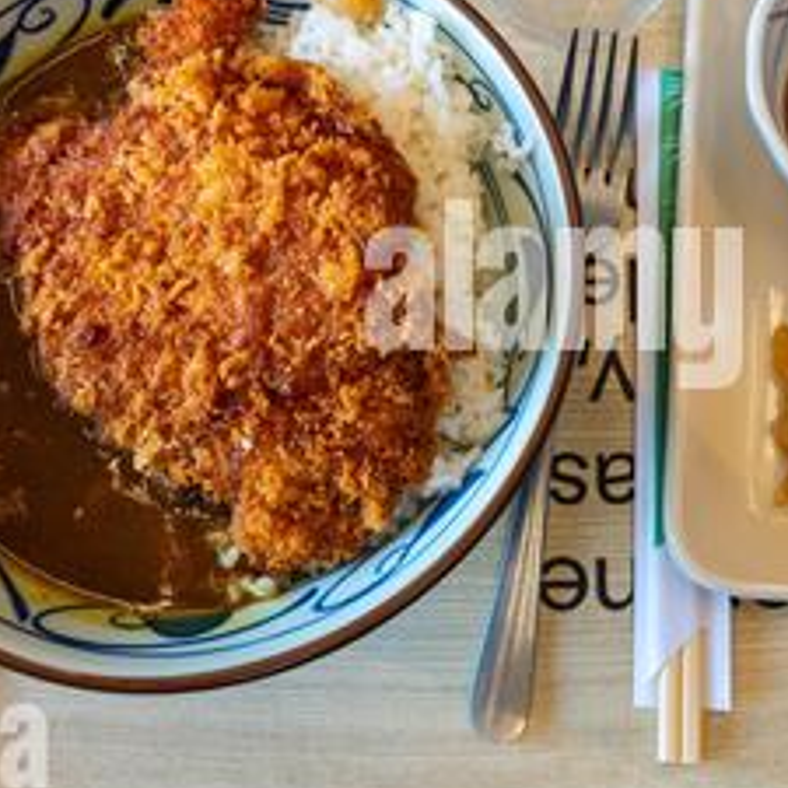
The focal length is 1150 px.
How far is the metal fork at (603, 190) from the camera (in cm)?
32.3
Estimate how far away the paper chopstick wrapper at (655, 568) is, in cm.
31.4
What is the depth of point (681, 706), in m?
0.301
